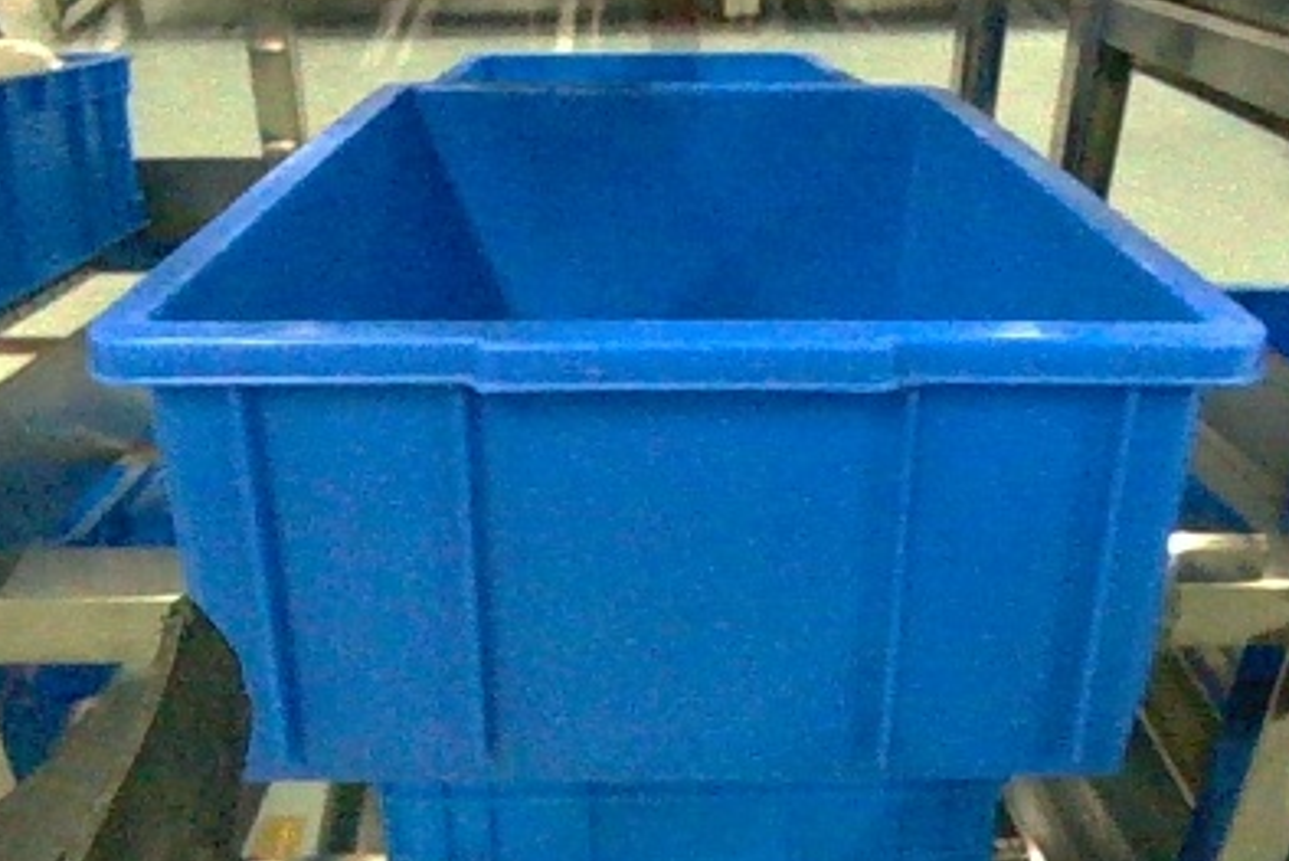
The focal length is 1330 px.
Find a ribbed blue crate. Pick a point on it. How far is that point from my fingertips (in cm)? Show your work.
Where the fingertips would meet: at (812, 682), depth ≈ 10.0 cm
Ribbed blue crate: at (577, 466), depth ≈ 40.4 cm
Forward = object depth − fingertip depth = 40.4 − 10.0 = 30.4 cm
Right of the fingertips ≈ -4.5 cm
Down from the fingertips ≈ 0.3 cm
Total distance = √(forward² + right² + down²) = √(30.4² + (-4.5)² + 0.3²) = 30.7 cm
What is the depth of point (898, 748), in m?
0.458
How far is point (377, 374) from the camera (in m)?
0.384
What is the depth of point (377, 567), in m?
0.419
